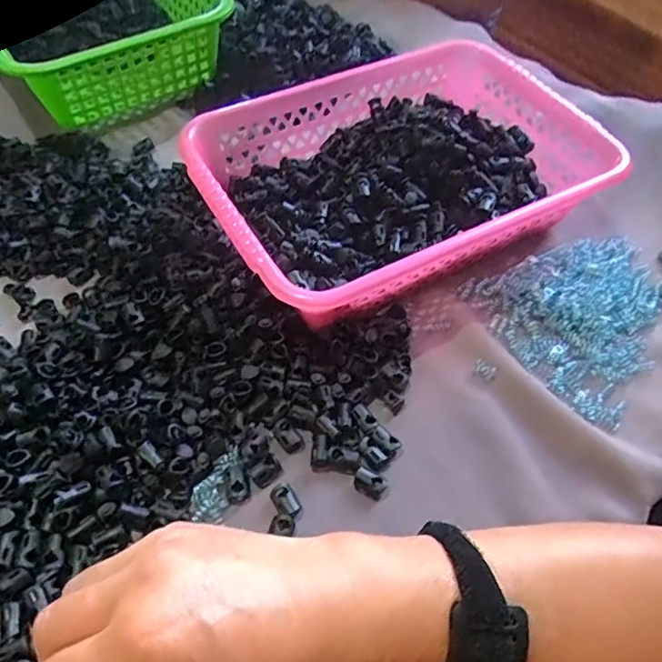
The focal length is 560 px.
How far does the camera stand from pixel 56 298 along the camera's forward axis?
427mm

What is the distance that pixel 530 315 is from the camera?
43.0 cm

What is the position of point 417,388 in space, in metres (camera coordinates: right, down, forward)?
(0.061, 0.041, 0.392)

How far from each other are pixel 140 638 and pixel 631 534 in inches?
9.55

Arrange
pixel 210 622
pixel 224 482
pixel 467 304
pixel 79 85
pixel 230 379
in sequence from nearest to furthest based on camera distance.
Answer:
pixel 210 622
pixel 224 482
pixel 230 379
pixel 467 304
pixel 79 85

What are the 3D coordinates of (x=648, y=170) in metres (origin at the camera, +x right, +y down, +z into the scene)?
(0.318, -0.160, 0.557)

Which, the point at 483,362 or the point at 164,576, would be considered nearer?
the point at 164,576

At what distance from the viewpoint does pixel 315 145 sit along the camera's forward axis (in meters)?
0.499

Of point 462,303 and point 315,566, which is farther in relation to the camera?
point 462,303

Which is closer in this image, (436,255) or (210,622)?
(210,622)

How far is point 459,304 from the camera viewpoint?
0.439 meters

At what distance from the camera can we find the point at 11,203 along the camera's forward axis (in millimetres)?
473

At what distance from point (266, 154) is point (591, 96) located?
0.365m

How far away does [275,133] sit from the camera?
47.8cm

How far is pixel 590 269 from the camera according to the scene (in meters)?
0.453

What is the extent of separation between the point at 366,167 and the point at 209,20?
8.38 inches

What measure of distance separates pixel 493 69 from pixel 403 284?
0.844ft

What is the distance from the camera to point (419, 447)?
36.4 cm

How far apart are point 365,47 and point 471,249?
31.8cm

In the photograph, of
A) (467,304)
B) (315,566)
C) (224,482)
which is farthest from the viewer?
(467,304)

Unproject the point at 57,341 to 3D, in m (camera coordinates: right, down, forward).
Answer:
(-0.188, 0.007, 0.383)

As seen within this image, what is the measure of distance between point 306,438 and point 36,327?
8.50 inches

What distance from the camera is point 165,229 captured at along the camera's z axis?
421mm
